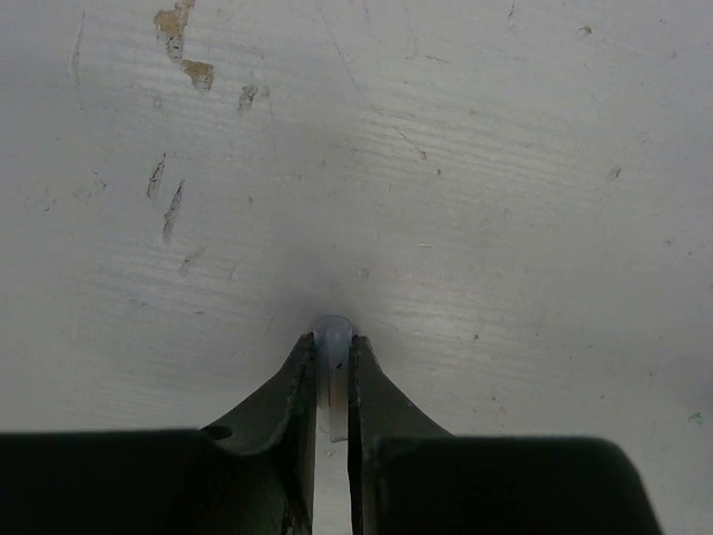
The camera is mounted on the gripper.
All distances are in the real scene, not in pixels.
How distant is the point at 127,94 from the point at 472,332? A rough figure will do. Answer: about 13 cm
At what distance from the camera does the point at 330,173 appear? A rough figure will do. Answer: about 14 cm
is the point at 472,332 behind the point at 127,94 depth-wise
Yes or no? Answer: yes
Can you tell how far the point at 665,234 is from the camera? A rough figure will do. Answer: about 15 cm
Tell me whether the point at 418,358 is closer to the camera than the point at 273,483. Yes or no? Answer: no
